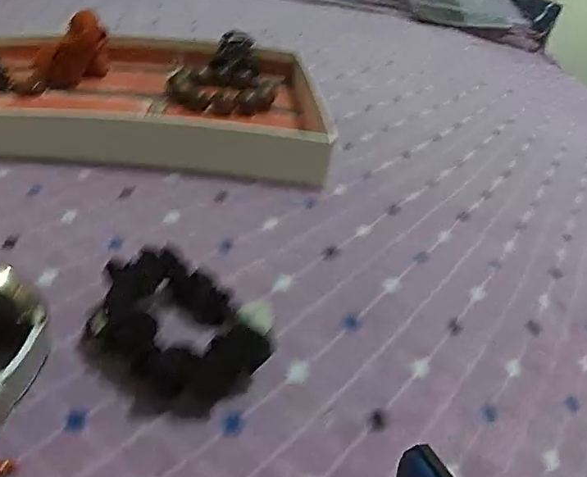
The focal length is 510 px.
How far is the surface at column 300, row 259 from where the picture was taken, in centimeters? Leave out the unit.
25.1
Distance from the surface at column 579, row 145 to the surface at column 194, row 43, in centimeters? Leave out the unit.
50.6
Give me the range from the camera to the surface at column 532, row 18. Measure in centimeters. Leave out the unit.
131.9
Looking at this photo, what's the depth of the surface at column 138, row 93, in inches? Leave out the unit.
16.4
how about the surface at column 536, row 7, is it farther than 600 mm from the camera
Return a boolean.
True
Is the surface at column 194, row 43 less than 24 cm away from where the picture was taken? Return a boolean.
False
